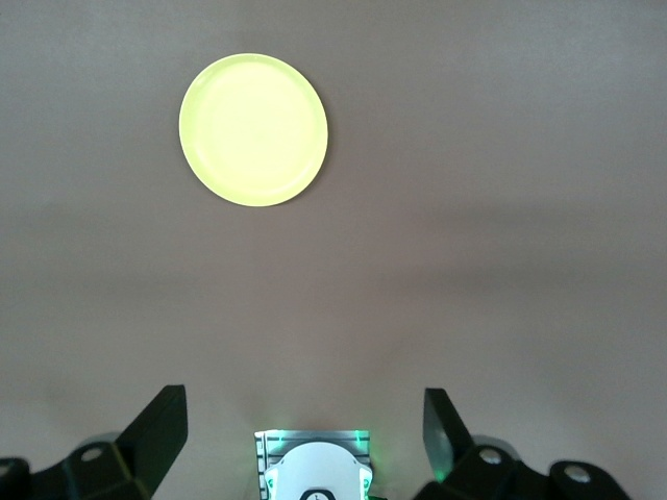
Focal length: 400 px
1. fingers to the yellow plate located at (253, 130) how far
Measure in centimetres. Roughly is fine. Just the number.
42
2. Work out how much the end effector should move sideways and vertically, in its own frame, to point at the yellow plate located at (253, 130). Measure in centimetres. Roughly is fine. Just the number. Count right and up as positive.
(-9, 17)
